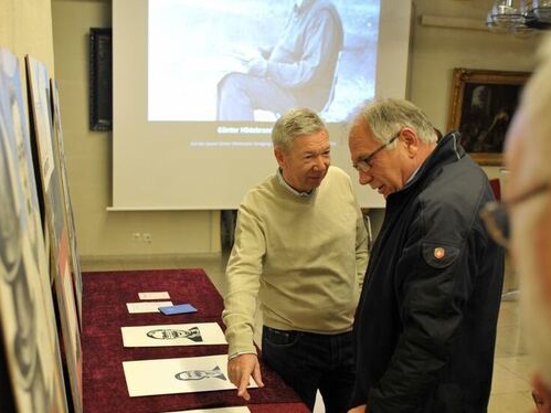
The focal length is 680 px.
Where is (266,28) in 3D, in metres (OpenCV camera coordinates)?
(-0.09, -1.77, 6.76)

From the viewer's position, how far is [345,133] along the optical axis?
23.7ft

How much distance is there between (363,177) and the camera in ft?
6.66

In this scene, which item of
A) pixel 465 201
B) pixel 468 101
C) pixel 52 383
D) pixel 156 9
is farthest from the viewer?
pixel 468 101

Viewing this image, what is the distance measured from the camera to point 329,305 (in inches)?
93.1

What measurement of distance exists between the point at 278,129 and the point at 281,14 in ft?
15.5

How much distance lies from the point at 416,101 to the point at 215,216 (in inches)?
104

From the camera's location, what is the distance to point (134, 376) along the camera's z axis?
2019 mm

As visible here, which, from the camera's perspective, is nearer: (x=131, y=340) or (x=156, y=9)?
(x=131, y=340)

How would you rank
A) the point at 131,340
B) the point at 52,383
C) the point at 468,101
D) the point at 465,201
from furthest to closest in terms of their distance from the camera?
the point at 468,101, the point at 131,340, the point at 465,201, the point at 52,383

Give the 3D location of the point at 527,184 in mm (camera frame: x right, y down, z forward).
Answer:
(223, -19, 599)

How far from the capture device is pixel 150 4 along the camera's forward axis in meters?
6.37

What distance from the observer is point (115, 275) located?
10.7 ft

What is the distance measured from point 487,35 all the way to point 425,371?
6.92 m

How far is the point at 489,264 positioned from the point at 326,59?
5574 millimetres

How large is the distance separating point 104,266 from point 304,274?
4.66m

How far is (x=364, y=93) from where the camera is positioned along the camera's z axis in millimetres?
7232

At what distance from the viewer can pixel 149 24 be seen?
6.41m

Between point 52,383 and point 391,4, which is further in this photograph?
point 391,4

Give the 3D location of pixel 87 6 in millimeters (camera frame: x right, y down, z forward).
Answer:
(-1761, -1881, 6449)

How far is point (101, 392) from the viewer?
1897 mm

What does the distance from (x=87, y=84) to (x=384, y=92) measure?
3.02m
